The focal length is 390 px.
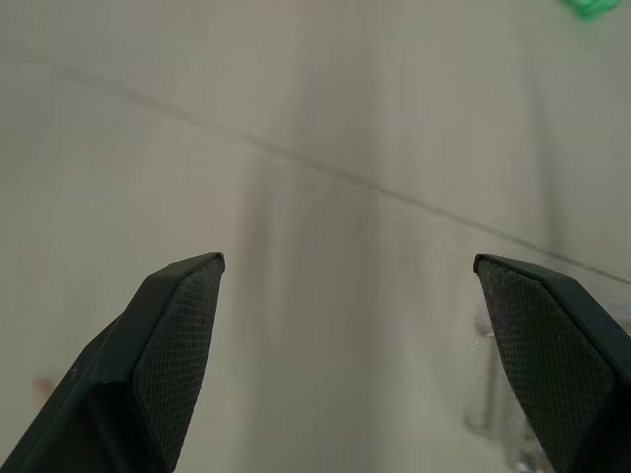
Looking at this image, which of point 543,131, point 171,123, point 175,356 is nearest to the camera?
point 175,356

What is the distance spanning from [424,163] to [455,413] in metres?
0.157

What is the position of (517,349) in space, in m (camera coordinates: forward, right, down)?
(0.083, 0.044, 0.024)

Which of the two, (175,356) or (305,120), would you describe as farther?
(305,120)

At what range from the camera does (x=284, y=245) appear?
0.215 metres

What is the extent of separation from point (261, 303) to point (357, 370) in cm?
6.2

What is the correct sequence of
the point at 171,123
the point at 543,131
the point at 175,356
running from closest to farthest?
the point at 175,356 < the point at 171,123 < the point at 543,131

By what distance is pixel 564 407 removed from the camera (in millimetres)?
67

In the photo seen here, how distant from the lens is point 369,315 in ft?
0.714

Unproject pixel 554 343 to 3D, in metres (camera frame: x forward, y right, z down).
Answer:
(0.070, 0.043, 0.019)

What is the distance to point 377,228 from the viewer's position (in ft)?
0.779

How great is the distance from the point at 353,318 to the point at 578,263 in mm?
180

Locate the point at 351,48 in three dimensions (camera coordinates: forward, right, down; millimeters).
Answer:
(276, 25, -135)

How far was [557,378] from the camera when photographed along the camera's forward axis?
2.70 inches

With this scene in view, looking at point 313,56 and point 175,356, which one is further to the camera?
point 313,56

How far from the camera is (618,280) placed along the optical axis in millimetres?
282

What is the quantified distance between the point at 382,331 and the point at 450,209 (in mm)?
98

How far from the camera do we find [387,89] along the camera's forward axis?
274 mm

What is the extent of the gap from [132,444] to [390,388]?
0.169m

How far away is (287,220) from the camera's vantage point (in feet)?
0.725

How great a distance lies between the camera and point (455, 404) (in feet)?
0.702

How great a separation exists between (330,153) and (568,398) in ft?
0.652
